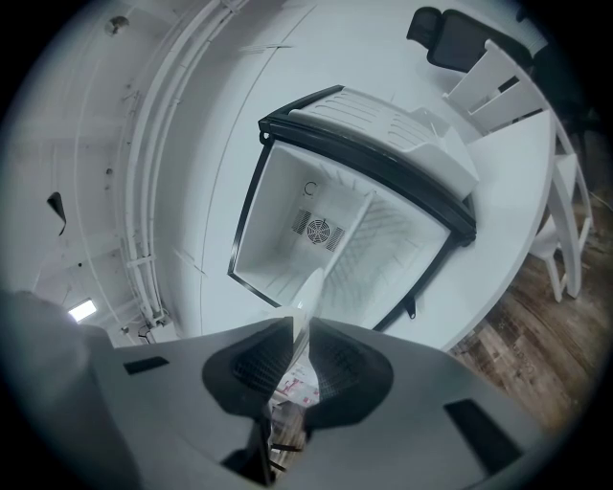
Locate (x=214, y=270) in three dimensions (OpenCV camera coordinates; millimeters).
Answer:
(-961, 259, 1395)

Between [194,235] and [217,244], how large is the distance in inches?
14.80

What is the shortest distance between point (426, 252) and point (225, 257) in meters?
1.457

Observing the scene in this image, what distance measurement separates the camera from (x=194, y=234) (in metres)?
1.350

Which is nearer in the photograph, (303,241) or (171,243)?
(303,241)

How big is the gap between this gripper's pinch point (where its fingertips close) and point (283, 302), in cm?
30.2

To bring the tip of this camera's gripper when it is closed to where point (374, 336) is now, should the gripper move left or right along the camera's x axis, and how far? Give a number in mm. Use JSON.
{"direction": "right", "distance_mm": 48}

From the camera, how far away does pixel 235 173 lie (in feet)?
3.376

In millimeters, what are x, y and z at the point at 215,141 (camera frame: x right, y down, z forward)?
(-774, -927, 991)

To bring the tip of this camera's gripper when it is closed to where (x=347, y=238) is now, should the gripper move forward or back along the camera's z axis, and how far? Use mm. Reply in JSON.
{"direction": "forward", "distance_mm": 217}

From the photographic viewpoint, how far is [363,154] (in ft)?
0.659

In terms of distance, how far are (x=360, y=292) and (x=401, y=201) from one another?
0.363 m

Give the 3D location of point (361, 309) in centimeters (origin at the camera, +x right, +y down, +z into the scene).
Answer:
(18.3, 20.1, 41.9)

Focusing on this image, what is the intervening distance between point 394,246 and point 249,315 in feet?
4.974

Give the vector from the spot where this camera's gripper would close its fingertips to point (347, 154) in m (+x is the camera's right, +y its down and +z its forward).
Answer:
(0.080, -0.208, 0.108)

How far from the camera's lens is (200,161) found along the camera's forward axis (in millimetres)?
1084

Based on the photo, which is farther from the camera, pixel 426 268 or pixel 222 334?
pixel 426 268

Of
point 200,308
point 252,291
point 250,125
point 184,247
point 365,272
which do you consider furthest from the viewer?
point 200,308

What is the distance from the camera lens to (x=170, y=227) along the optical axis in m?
1.470

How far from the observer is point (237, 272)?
40.6 centimetres

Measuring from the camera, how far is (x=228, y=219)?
1163mm

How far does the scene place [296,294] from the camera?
438mm

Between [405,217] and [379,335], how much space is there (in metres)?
0.372

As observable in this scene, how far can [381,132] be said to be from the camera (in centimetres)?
23.2

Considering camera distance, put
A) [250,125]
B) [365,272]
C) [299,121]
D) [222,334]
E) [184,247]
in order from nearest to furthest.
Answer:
[222,334], [299,121], [365,272], [250,125], [184,247]

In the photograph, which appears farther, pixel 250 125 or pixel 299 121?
pixel 250 125

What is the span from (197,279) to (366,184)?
201.2 centimetres
